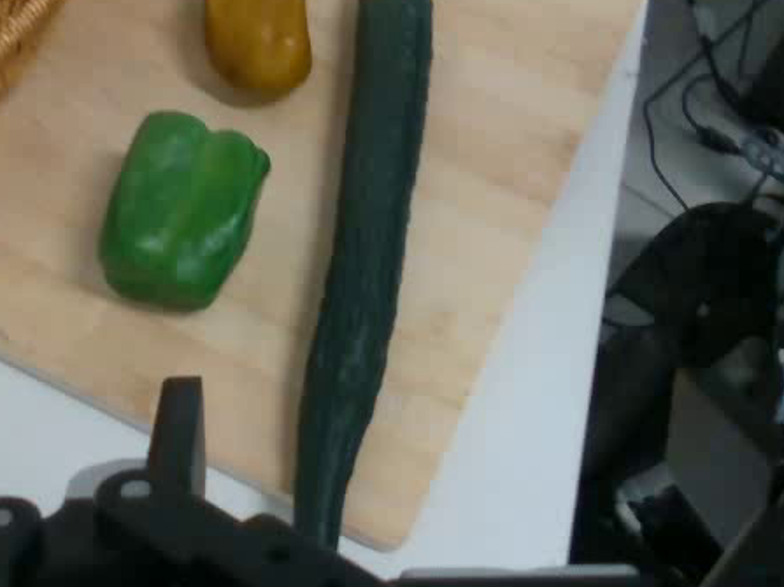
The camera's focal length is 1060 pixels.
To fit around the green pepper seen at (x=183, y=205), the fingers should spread 6.4 cm.
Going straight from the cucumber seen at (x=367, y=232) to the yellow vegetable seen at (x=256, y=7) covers 12.2 cm.
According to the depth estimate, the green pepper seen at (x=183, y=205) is 45.2 cm from the camera.
